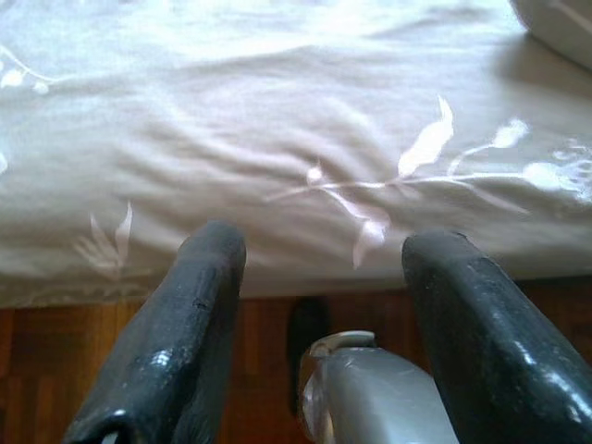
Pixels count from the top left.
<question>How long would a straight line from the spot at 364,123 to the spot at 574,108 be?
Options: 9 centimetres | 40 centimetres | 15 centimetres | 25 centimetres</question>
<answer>15 centimetres</answer>
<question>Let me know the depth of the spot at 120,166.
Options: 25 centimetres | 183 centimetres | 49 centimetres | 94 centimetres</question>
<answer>25 centimetres</answer>
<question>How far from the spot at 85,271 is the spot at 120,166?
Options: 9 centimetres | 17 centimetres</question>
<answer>9 centimetres</answer>
